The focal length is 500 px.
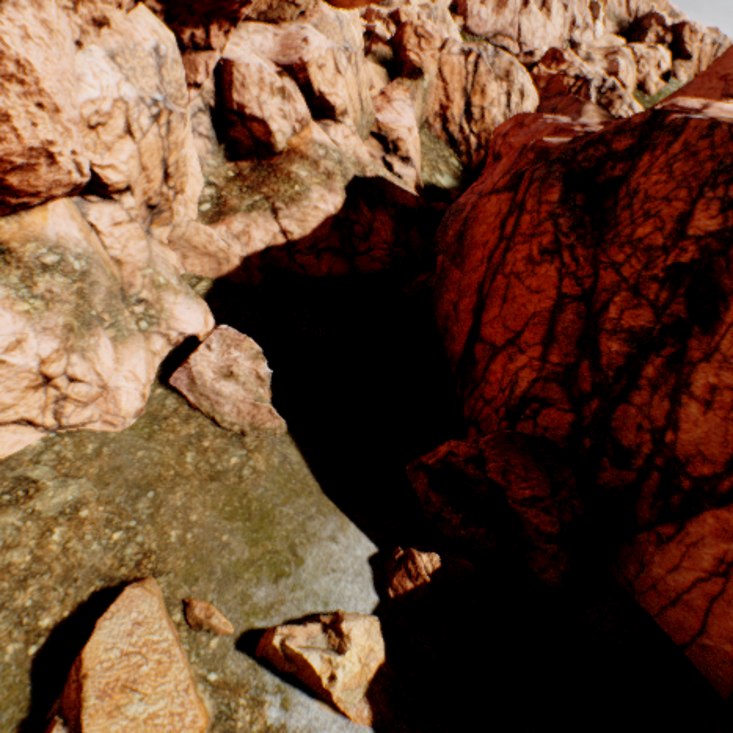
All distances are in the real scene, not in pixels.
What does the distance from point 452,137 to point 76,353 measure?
30.6 m

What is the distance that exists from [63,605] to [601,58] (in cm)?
6493

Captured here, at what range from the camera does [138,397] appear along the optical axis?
13.5 meters

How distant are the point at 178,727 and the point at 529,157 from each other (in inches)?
731

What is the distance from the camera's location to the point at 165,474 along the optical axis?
12.5 metres

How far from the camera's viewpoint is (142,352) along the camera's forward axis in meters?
14.1

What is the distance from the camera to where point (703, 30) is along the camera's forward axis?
56.6 meters

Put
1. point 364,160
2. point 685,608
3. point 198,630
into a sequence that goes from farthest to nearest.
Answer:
point 364,160 > point 685,608 > point 198,630

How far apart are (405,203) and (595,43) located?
48.2 metres

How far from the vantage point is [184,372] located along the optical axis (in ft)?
47.6

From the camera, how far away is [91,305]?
12892 mm

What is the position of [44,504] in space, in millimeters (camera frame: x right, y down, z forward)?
(-6538, 2764, 11191)

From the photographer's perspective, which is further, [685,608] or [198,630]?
[685,608]

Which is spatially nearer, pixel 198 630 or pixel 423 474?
pixel 198 630

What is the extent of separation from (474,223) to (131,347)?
12912 mm

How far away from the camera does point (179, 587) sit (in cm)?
1075

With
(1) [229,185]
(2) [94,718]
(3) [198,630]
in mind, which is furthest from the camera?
(1) [229,185]

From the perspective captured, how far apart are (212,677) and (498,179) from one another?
745 inches

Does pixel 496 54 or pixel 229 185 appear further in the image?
pixel 496 54

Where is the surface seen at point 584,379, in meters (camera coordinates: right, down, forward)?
(6.07, 0.32, 13.52)

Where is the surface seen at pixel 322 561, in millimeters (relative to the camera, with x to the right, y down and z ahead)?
(-952, 4412, 12096)

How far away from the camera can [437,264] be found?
71.5ft

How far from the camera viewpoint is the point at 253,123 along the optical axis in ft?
70.4
